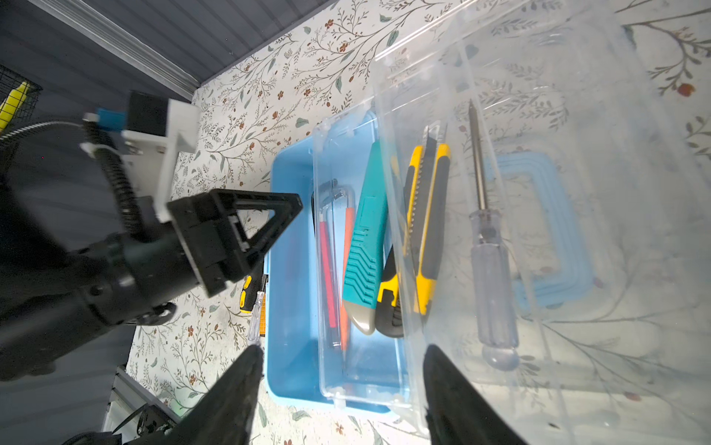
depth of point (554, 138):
23 cm.
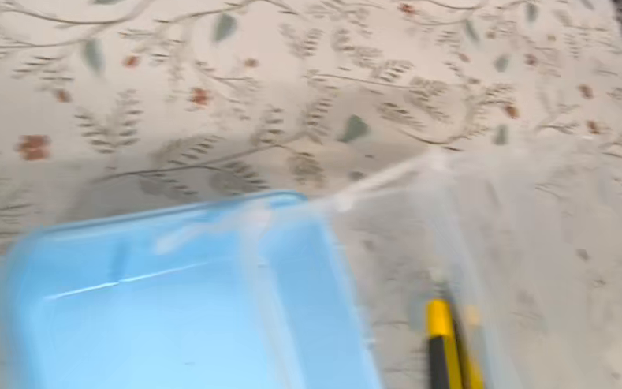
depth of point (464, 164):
44 cm.
